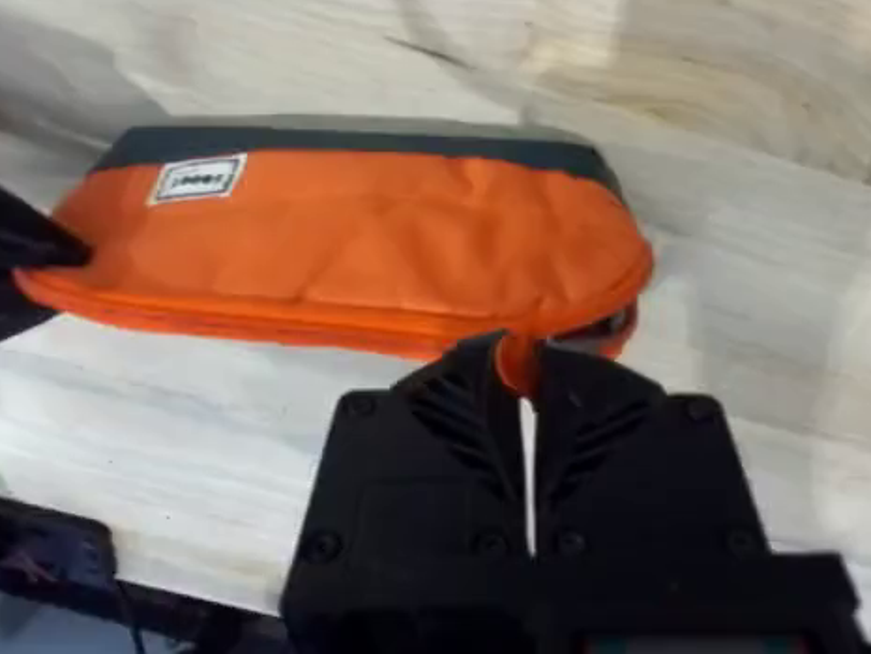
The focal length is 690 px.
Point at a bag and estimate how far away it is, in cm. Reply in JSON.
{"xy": [351, 244], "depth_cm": 23.5}
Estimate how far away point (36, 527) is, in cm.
46.7
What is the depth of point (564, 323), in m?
0.227
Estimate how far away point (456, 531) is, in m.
0.117
